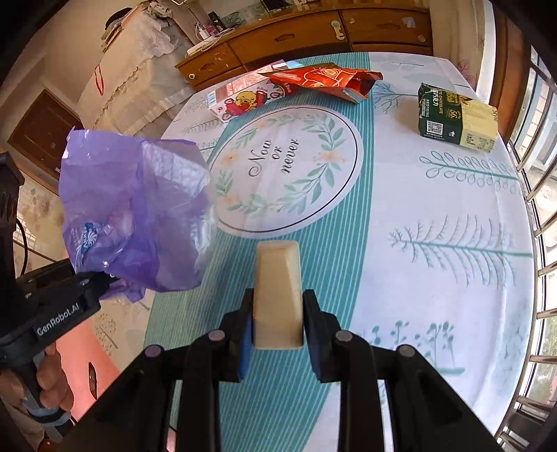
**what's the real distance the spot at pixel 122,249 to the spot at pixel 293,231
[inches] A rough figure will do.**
Straight line: 5 in.

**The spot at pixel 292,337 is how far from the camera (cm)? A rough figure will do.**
9 cm from the camera.

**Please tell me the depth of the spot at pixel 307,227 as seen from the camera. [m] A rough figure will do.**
About 0.19 m.

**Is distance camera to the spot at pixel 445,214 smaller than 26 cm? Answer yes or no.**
yes

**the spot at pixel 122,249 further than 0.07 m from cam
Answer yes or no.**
yes

